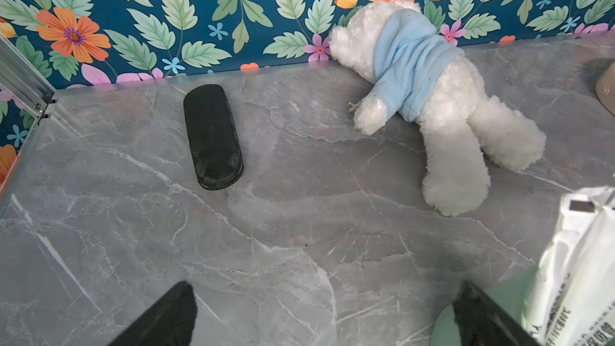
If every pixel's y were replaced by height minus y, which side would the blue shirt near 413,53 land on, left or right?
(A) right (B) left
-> (A)
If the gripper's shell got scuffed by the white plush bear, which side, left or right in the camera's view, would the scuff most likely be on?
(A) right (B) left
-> (A)
